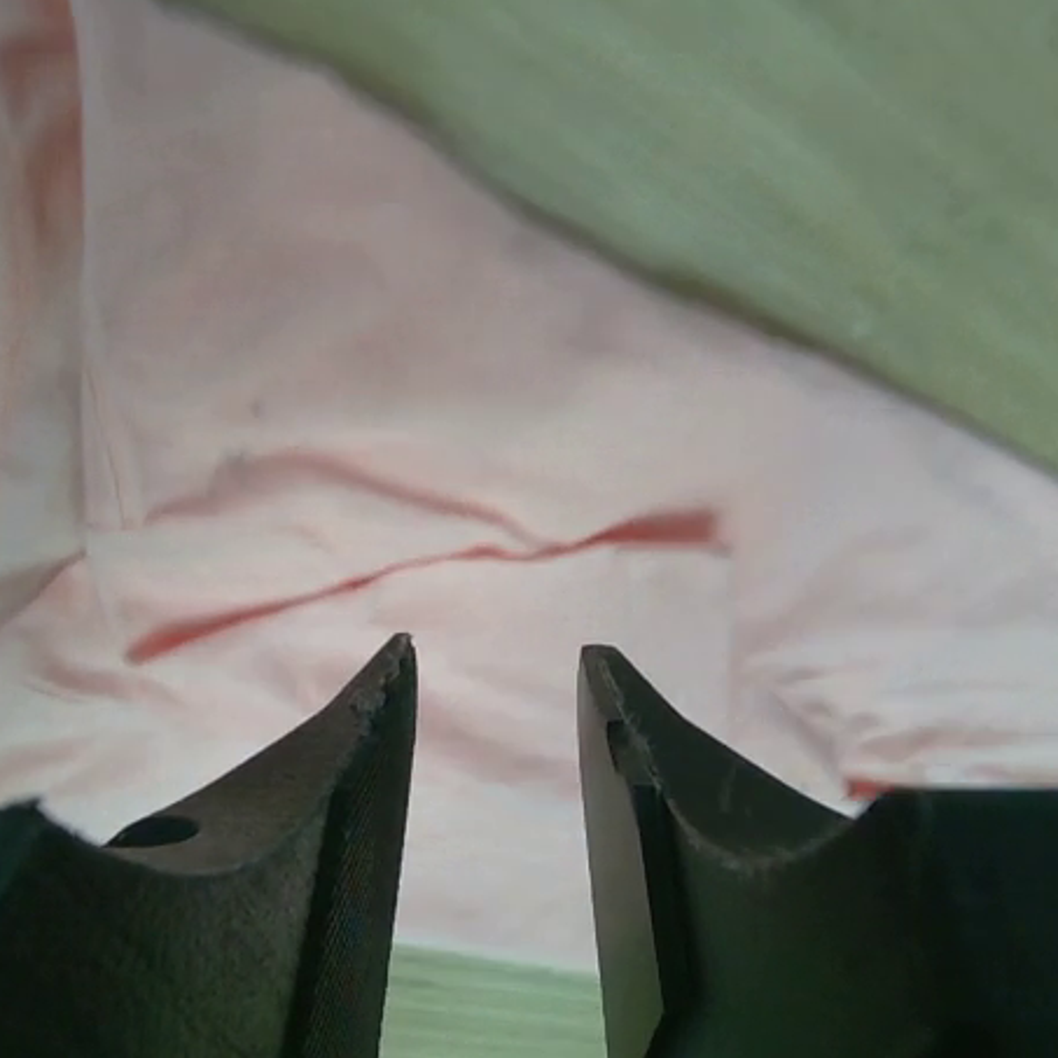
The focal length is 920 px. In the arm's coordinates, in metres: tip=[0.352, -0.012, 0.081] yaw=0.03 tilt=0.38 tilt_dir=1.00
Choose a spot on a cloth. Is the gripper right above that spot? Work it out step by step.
Cloth: pixel (232, 398)
Where the gripper would land: (436, 465)
Gap right in the picture ≈ -0.040 m
Gap up in the picture ≈ 0.019 m
Picture right, in the arm's axes = (cos(yaw), sin(yaw)) = (cos(0.03), sin(0.03)) = (1.000, 0.030)
Picture up, in the arm's axes = (-sin(yaw), cos(yaw)) = (-0.030, 1.000)
Move = gap right · picture right + gap up · picture up = -0.040 · (1.000, 0.030) + 0.019 · (-0.030, 1.000) = (-0.041, 0.018) m
Goal = tip + move = (0.352, -0.012) + (-0.041, 0.018) = (0.311, 0.006) m
Distance to move = √((-0.041)² + 0.018²) = 0.045 m
Lined up (within 0.02 m)? 0.045 ≥ 0.02, so no
